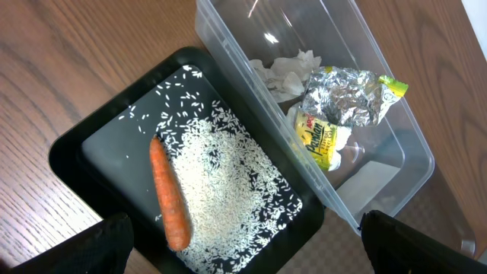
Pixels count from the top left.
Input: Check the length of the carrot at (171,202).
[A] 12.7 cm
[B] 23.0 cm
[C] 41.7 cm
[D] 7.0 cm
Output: A
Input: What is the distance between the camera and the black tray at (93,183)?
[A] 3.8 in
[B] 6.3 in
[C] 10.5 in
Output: C
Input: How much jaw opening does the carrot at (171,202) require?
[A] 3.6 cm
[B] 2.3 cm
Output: B
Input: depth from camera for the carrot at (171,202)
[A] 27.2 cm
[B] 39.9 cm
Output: A
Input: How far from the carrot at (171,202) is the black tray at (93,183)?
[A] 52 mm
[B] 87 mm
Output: B
